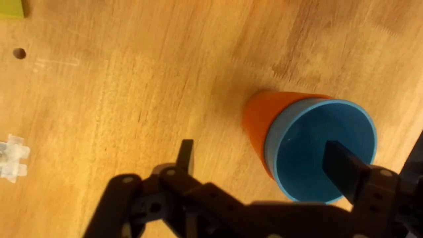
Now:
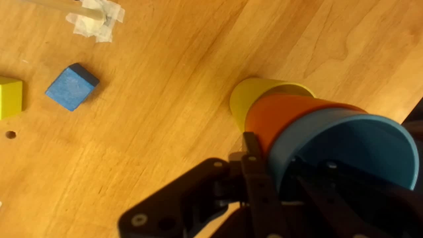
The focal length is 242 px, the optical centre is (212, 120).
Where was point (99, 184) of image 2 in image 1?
[137, 108]
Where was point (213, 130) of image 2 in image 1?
[262, 9]
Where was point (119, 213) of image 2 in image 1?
[168, 146]
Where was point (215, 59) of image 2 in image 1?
out of view
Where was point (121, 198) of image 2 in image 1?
[166, 125]
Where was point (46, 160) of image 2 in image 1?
[67, 83]
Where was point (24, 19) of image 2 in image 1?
out of view
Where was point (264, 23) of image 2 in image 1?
out of view
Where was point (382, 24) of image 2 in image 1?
out of view
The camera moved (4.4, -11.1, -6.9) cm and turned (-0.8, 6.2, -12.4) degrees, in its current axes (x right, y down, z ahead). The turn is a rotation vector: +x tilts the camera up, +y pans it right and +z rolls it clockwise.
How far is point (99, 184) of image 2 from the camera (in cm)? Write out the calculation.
Same point in image 1: (137, 108)
Lens distortion: small
With the camera's turn undone = (137, 108) rotated by (0.8, -6.2, 12.4) degrees = (112, 85)
Parallax in y = 85 − 184 = -99 px
Pixels from centre = 85 − 120 = -35 px
Depth = (focal length × move down − pixels from centre × move ahead) / parallax = (242 × (-11.1) − (-35) × (-6.9)) / (-99) = (-2686.2 − 241.5) / (-99) = -2927.7 / (-99) = 29.6 cm
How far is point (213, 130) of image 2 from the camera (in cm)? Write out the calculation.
Same point in image 1: (262, 9)
Lens distortion: small
With the camera's turn undone = (262, 9) rotated by (0.8, -6.2, 12.4) degrees = (258, 18)
Parallax in y = 18 − 130 = -112 px
Pixels from centre = 18 − 120 = -102 px
Depth = (focal length × move down − pixels from centre × move ahead) / parallax = (242 × (-11.1) − (-102) × (-6.9)) / (-112) = (-2686.2 − 703.8) / (-112) = -3390 / (-112) = 30.3 cm
